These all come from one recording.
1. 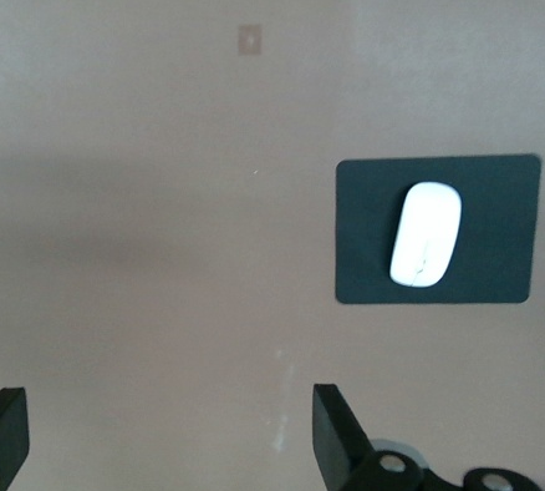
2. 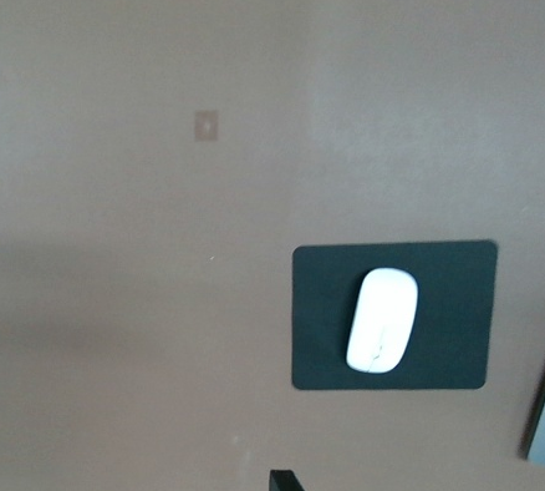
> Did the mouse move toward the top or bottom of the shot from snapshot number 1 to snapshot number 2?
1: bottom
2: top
1: bottom
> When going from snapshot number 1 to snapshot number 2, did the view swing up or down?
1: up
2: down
1: up
